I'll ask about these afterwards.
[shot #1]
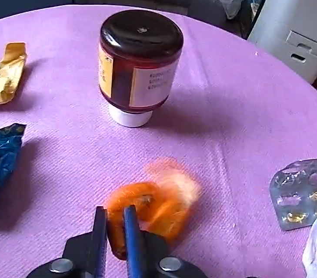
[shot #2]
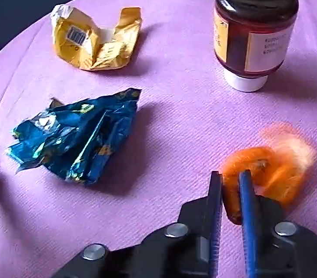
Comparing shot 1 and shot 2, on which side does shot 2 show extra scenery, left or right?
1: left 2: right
1: left
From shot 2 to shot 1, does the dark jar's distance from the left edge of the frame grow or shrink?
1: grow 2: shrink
2: shrink
